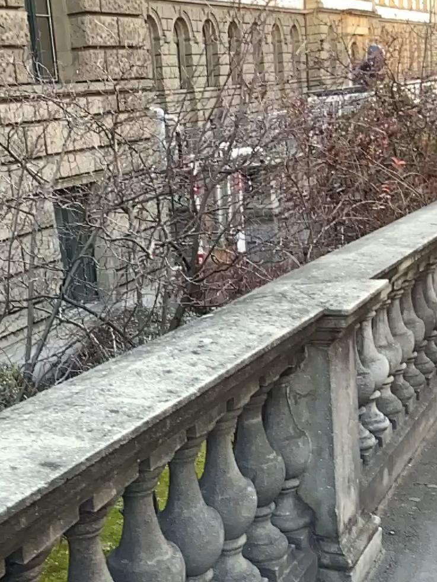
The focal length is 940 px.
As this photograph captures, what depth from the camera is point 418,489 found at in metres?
4.19

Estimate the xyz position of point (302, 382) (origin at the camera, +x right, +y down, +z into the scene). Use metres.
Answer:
(0.29, 0.32, 3.24)

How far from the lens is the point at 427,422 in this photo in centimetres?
498

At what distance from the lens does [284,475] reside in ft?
10.3

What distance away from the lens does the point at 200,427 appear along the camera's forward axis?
2.47m

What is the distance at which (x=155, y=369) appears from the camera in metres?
2.24

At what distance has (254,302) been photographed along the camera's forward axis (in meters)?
3.00

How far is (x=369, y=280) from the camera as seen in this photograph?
3.46 meters

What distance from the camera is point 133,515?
2184mm

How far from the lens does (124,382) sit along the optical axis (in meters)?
2.13
